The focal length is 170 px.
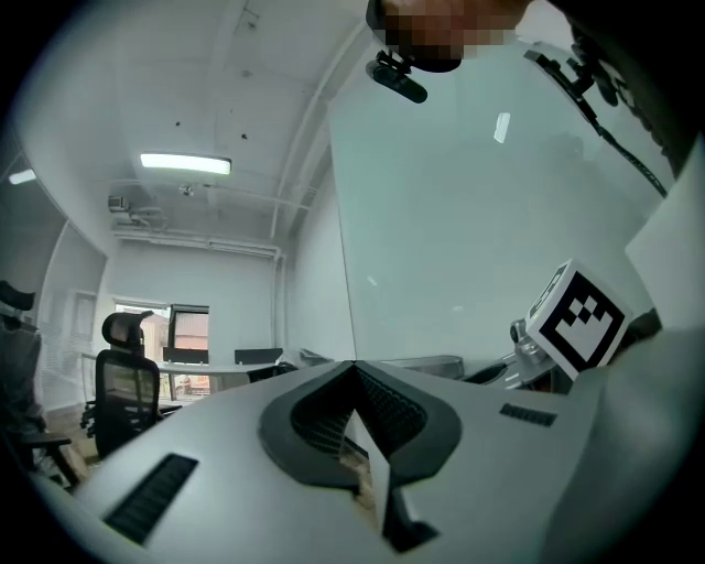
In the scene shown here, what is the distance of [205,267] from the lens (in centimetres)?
263.6

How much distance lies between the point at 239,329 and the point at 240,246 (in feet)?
5.319

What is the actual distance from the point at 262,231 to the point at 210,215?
4.013ft

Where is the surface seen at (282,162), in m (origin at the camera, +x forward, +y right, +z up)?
(2.264, -1.144, 1.962)

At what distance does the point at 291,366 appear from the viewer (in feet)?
3.681

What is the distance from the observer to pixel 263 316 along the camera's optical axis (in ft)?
9.753

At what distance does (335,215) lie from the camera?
2034mm

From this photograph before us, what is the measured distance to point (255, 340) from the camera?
8.897 feet

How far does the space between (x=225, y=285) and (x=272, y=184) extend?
2.118 meters

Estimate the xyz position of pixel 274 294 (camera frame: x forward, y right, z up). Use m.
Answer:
(3.212, -1.585, -0.262)

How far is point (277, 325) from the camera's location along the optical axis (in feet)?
9.908

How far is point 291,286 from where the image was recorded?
3463 millimetres

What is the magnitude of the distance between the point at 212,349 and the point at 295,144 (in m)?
3.504

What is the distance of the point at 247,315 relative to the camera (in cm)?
280.9

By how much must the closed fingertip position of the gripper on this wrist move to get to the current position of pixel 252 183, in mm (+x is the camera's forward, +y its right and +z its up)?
(2382, -1812, 1843)

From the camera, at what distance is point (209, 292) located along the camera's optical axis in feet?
8.425

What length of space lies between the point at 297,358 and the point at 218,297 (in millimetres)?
2547

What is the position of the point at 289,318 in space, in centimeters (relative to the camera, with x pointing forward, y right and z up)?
(319.4, -127.6, -74.9)

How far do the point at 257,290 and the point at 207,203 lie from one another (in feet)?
6.863
